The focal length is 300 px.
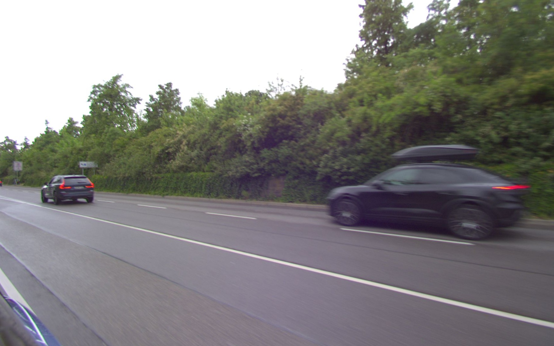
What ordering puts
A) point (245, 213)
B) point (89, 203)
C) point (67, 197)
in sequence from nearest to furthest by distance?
1. point (245, 213)
2. point (67, 197)
3. point (89, 203)

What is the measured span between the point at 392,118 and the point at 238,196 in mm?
8780

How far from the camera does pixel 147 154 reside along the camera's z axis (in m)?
26.1

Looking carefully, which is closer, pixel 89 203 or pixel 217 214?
pixel 217 214

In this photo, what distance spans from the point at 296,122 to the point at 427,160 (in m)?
6.29

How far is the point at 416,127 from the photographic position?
446 inches

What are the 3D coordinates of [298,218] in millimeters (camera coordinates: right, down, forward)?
(710, 1471, 10045)

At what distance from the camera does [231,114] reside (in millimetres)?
19737

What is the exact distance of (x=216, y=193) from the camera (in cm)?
1737

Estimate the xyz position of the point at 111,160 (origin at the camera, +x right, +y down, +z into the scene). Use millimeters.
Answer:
(-18182, -1341, 32923)

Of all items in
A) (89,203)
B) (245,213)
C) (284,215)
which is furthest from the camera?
(89,203)

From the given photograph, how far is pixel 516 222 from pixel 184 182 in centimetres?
1745

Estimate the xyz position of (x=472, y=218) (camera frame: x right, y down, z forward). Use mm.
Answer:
(4090, 916, 6400)

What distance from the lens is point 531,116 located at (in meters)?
9.15

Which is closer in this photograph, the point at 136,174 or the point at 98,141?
the point at 136,174

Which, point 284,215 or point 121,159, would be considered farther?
point 121,159

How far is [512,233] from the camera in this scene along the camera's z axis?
5.99 meters

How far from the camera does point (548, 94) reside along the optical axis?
364 inches

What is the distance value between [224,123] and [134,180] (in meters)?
9.80

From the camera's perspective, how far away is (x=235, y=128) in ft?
56.0

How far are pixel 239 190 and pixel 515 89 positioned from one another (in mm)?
12135

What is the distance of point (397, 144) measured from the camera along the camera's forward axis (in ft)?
35.9

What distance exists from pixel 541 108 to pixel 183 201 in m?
16.8
